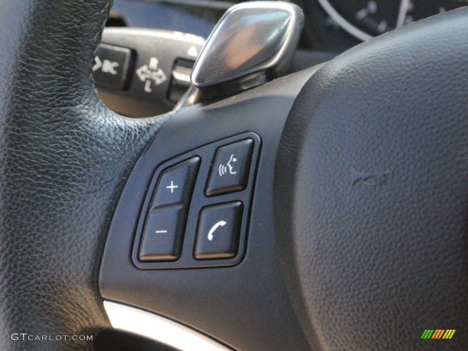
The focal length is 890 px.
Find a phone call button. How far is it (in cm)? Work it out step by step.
Location: (219, 231)
Edge pixels: (206, 259), (232, 202)
Apparent size = √((232 − 206)² + (259 − 202)²) = 63 px
True size ≈ 2.2 cm
Depth = focal length × true size ÷ apparent size = 890 × 2.2 ÷ 63 = 31.1 cm
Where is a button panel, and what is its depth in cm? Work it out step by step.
Location: (199, 207)
Edge pixels: (152, 268), (255, 134)
Apparent size = √((255 − 152)² + (268 − 134)²) = 169 px
True size ≈ 6.0 cm
Depth = focal length × true size ÷ apparent size = 890 × 6.0 ÷ 169 = 31.6 cm
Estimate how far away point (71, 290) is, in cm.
32.8
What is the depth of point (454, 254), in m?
0.263
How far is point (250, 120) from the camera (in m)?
0.326
